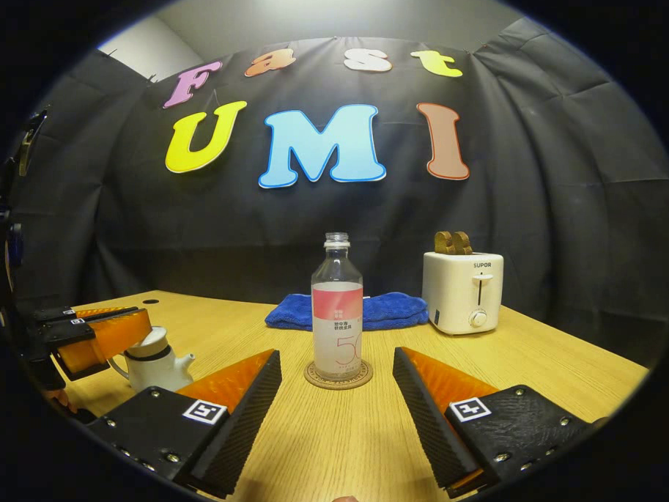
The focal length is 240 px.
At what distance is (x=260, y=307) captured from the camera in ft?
1.912

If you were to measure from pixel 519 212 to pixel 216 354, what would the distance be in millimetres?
854

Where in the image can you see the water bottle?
(337,313)

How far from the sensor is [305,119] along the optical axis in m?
0.582

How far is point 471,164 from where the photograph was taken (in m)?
0.559

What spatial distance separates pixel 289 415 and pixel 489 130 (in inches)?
36.48

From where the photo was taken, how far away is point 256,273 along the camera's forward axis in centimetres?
62.1

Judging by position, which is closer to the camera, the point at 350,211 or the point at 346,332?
the point at 346,332

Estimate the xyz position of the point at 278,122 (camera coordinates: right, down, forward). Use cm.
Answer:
(-17.0, -43.7, 58.8)

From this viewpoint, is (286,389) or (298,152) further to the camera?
(298,152)

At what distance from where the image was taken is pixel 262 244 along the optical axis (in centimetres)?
61.1

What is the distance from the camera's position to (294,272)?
0.611m

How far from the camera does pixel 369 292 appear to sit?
1.989ft

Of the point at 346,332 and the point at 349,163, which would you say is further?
the point at 349,163

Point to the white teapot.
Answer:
[152,364]

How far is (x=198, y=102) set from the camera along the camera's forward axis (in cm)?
63.6

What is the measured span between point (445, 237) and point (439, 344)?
228mm

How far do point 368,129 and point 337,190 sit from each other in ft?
0.761

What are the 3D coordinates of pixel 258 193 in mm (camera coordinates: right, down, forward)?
(-210, -179, 602)

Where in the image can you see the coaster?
(338, 384)
